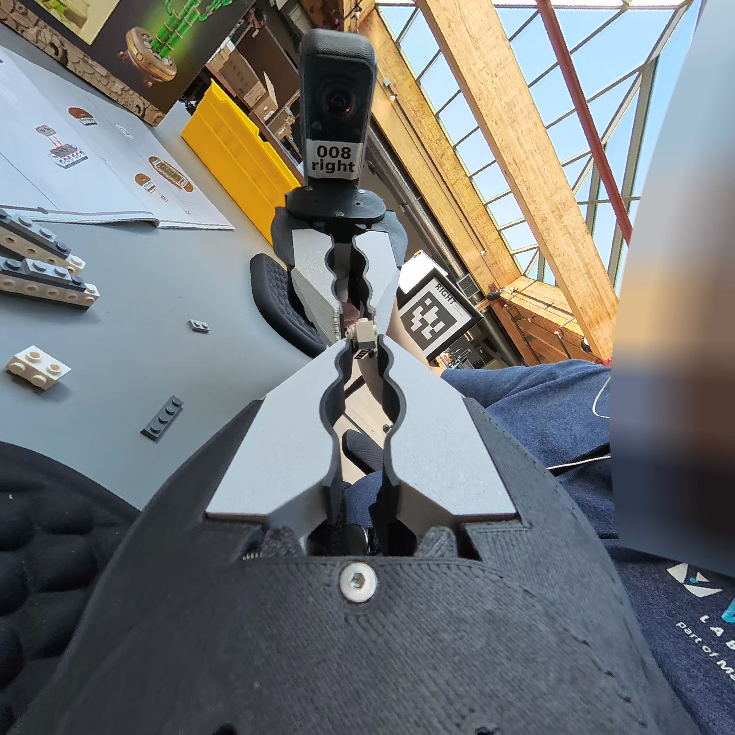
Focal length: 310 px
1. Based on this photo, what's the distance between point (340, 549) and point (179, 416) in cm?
16.4
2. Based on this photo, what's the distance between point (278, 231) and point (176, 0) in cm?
39.2
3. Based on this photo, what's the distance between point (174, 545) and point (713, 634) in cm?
26.1
